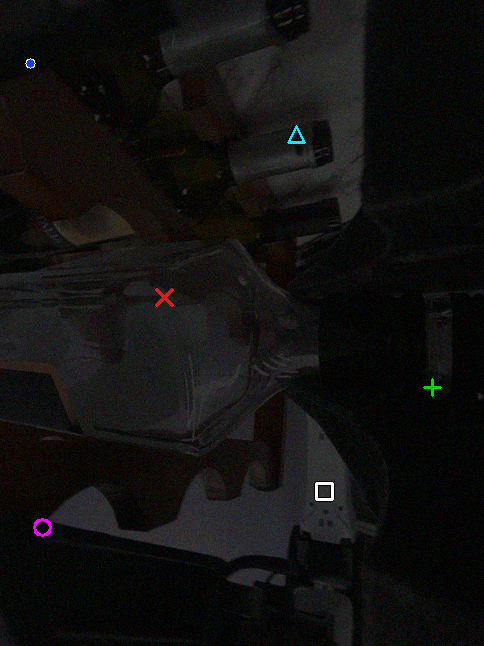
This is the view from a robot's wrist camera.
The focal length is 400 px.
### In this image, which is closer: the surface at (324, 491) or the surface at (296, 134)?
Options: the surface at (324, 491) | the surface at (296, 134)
the surface at (296, 134)

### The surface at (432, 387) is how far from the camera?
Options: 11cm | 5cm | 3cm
11cm

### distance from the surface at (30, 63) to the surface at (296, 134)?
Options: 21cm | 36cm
21cm

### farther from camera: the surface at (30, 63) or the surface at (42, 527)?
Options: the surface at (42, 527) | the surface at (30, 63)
the surface at (42, 527)

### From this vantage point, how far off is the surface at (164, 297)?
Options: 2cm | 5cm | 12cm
12cm

